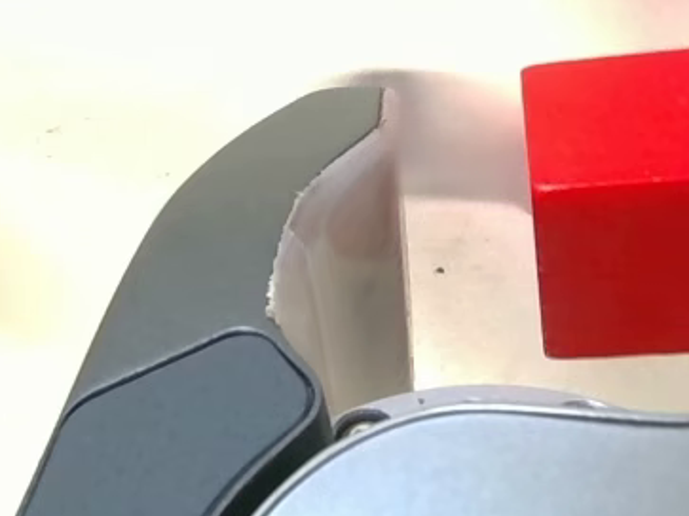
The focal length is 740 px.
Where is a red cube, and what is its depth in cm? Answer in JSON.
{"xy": [667, 167], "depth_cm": 10.9}
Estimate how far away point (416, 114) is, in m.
0.154
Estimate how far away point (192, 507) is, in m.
0.060
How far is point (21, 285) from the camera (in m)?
0.197
